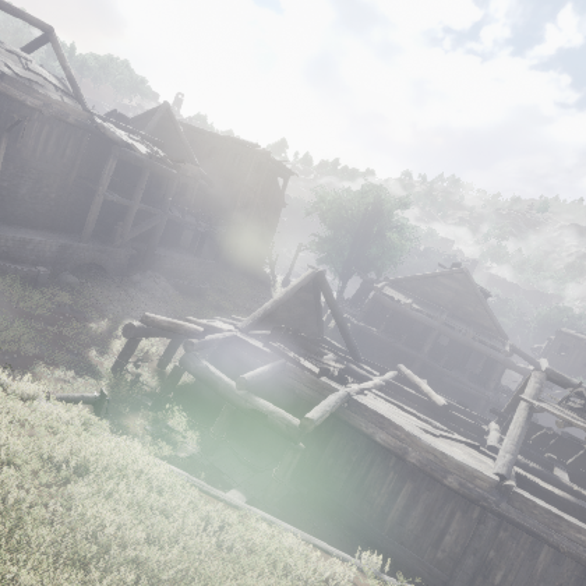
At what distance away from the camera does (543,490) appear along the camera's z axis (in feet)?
44.8

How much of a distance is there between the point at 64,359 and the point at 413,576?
12.2 meters

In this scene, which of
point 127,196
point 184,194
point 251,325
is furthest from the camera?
point 184,194

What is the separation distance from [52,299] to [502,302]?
75.6 meters

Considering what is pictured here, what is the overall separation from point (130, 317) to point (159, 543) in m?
16.1

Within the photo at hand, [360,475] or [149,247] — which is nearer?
[360,475]

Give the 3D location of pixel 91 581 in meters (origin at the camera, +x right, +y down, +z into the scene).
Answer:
(-1.89, 2.70, 4.02)

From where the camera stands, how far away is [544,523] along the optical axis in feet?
38.2

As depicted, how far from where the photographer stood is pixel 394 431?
13.3 m

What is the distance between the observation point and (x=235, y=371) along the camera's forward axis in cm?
1554

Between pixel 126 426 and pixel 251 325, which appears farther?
pixel 251 325

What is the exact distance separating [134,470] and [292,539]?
253 cm

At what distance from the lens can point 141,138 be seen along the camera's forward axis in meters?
23.1

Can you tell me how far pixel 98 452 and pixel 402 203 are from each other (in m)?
41.8

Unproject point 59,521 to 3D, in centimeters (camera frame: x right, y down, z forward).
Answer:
(-246, 240, 449)

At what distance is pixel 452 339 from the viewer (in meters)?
29.2

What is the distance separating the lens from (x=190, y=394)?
52.1ft

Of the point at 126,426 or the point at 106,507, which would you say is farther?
the point at 126,426

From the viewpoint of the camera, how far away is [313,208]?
41.4 meters

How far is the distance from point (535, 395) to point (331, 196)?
29.5 meters

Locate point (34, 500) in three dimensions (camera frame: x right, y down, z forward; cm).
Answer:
(-285, 227, 466)

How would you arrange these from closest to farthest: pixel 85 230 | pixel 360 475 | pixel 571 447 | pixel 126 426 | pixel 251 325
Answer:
1. pixel 126 426
2. pixel 360 475
3. pixel 251 325
4. pixel 571 447
5. pixel 85 230

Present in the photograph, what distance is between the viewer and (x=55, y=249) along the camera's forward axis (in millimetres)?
19009
